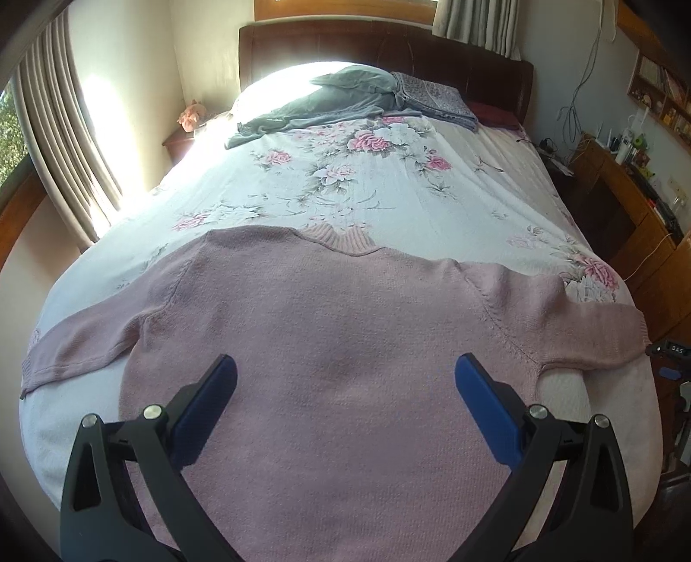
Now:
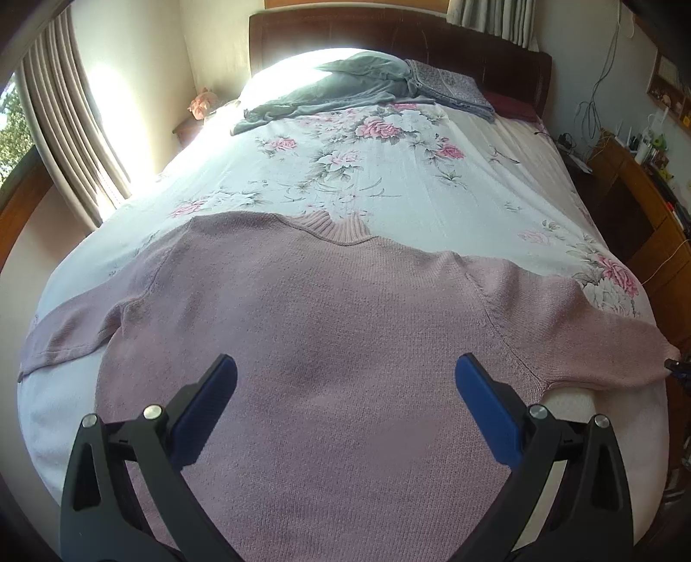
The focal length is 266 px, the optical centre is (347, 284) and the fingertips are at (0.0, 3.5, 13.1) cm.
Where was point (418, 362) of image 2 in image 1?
[433, 353]
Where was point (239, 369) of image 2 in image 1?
[274, 370]
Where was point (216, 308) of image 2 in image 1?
[244, 316]
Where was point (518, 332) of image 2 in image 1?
[513, 324]
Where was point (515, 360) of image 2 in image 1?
[513, 347]
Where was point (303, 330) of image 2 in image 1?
[333, 332]
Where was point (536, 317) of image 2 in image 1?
[527, 311]
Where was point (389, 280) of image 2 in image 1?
[401, 285]
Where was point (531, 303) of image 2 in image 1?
[522, 299]
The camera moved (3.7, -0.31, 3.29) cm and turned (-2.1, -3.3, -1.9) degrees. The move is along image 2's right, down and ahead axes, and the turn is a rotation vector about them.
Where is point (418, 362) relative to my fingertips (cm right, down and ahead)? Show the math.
Same point in image 1: (433, 353)
Lens distortion: too large to triangulate
Depth: about 20.3 cm
Right of the camera: about 5.7 cm
Down from the camera: about 6.3 cm
Offset = (right, down, depth) - fingertips = (5.7, 6.3, 20.3) - (0.0, 3.5, 13.1) = (5.7, 2.8, 7.2) cm
Between the fingers? no
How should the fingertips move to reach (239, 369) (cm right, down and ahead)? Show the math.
Same point in image 1: (274, 370)
Lens distortion: too large to triangulate
Depth: about 21.2 cm
Right of the camera: about -9.5 cm
Down from the camera: about 7.5 cm
Offset = (right, down, depth) - fingertips = (-9.5, 7.5, 21.2) - (0.0, 3.5, 13.1) = (-9.5, 4.0, 8.1) cm
Between the fingers? no
